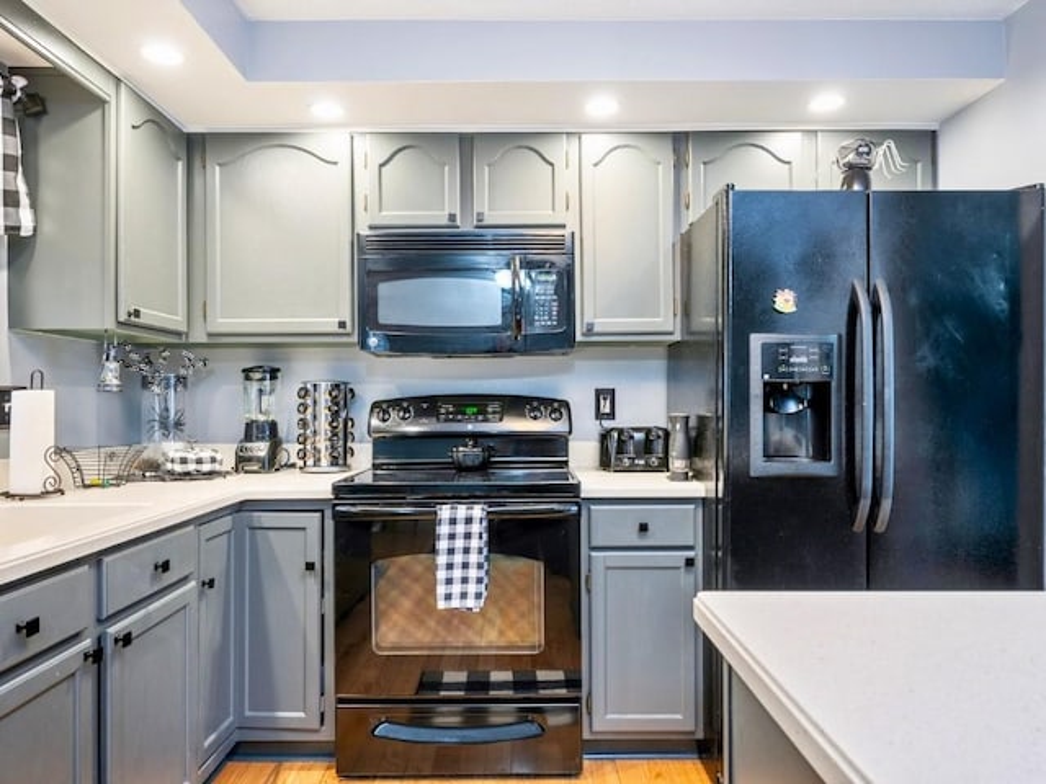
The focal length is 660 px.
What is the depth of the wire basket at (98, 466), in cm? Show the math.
Edges: (52, 454), (143, 453)
Actual span ~ 31.3 cm
Apparent span = sqrt((143 - 52)**2 + (454 - 453)**2) = 91 px
Distance = focal length * actual span / apparent span = 660 * 31.3 / 91 = 227.0 cm
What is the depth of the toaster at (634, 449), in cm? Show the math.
Edges: (599, 449), (667, 449)
Actual span ~ 26.3 cm
Apparent span = 667 - 599 = 68 px
Distance = focal length * actual span / apparent span = 660 * 26.3 / 68 = 255.3 cm
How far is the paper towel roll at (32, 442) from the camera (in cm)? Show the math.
Edges: (32, 389), (32, 496)
Actual span ~ 29.5 cm
Apparent span = 496 - 389 = 107 px
Distance = focal length * actual span / apparent span = 660 * 29.5 / 107 = 182.0 cm
